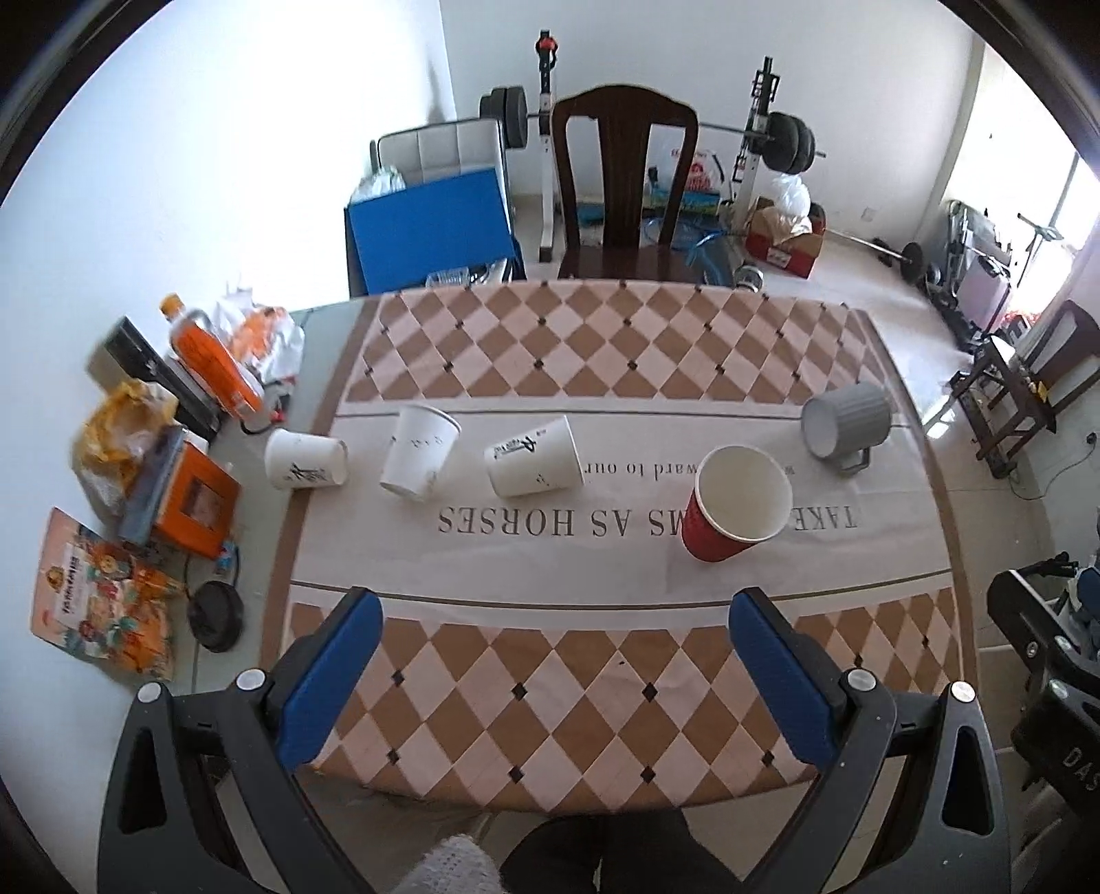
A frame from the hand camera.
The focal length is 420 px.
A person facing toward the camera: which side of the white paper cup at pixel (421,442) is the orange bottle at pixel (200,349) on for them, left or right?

right

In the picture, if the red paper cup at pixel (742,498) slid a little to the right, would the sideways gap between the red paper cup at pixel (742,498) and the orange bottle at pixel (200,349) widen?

yes

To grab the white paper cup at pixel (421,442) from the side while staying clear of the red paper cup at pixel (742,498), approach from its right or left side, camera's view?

left

